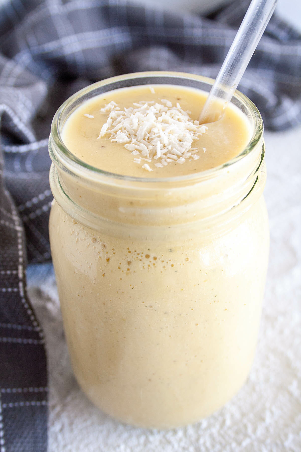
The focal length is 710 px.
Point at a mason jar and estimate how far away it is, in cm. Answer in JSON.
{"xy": [160, 272], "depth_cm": 25.6}
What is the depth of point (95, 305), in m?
0.271
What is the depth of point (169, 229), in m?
0.248
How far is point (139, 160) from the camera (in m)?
0.252
